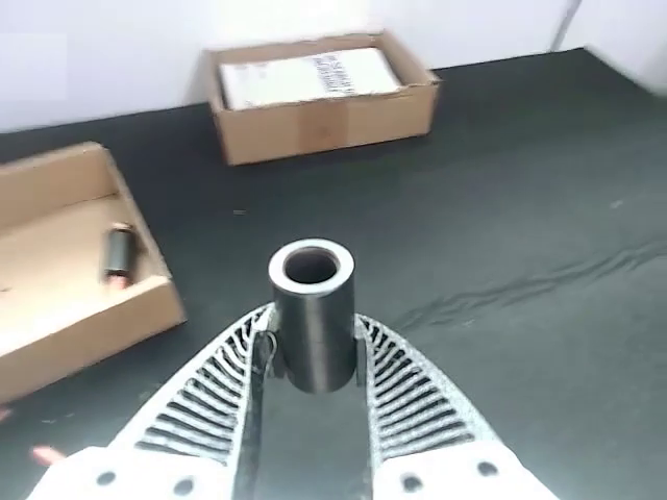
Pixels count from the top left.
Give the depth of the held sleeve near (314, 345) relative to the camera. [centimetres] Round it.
~11 centimetres
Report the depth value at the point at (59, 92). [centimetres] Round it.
~43 centimetres
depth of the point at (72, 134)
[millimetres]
~443 millimetres
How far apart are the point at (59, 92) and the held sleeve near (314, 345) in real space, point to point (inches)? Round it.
~17 inches
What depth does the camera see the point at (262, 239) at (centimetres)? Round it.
~35 centimetres
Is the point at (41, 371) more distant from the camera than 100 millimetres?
yes
